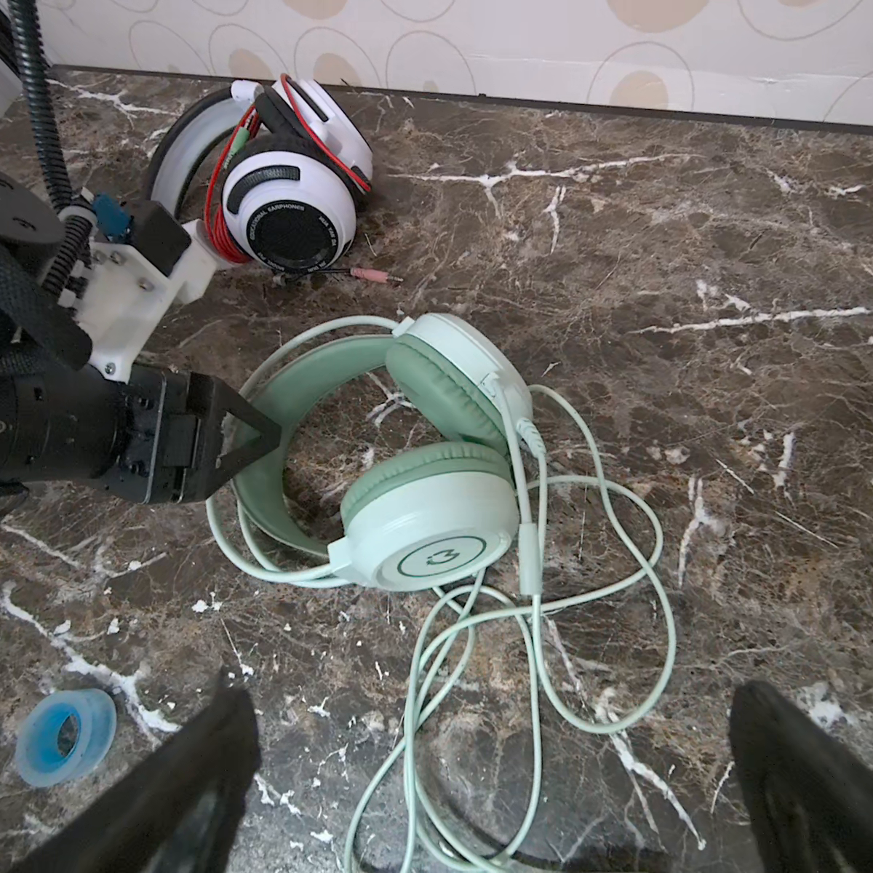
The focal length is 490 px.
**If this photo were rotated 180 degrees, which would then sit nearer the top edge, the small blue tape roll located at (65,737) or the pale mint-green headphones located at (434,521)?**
the small blue tape roll

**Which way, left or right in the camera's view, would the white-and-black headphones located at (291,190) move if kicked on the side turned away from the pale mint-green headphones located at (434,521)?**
right

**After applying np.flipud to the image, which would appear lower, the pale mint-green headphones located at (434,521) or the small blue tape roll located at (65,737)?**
the pale mint-green headphones

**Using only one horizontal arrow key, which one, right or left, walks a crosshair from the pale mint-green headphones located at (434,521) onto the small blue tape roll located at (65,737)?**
left

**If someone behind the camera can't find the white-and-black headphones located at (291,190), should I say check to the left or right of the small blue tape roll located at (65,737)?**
right

